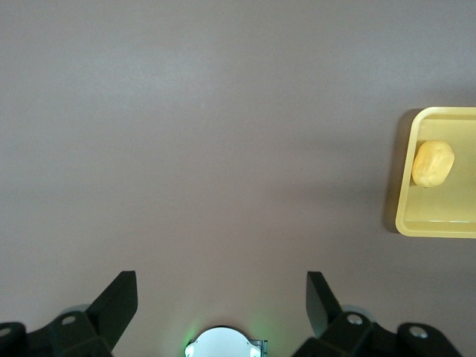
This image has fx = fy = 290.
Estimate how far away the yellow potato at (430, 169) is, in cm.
54.3
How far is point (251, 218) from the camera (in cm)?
61.4
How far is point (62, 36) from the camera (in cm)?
53.8
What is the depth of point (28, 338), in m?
0.103
